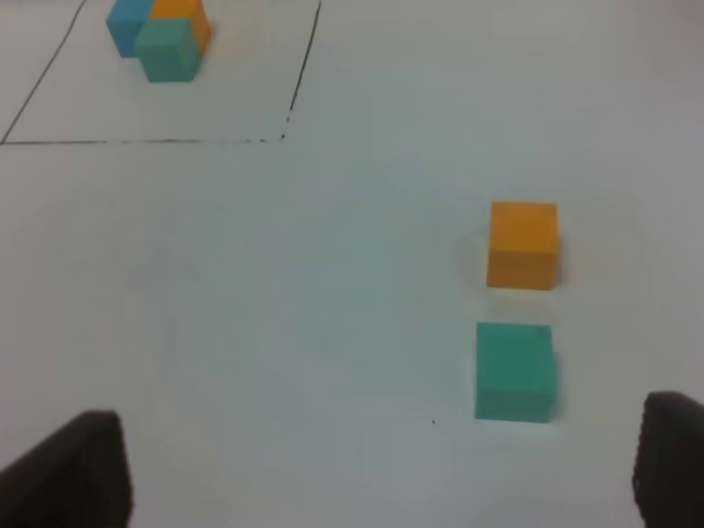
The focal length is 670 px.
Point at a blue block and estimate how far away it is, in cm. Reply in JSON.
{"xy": [128, 26], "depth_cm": 61.0}
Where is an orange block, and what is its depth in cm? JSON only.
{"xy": [524, 246], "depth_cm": 40.7}
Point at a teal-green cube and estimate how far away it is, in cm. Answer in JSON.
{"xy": [517, 371], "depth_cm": 35.8}
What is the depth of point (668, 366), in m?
0.391
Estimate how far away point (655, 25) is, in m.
0.602
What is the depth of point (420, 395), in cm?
39.2
